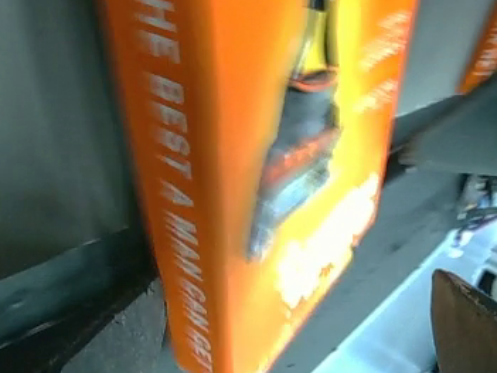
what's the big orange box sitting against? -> a dark grey surface
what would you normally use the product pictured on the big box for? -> It looks like a razor, which is normally used for shaving.
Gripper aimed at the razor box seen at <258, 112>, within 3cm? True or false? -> false
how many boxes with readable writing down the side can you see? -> There is one box with readable writing down its side.
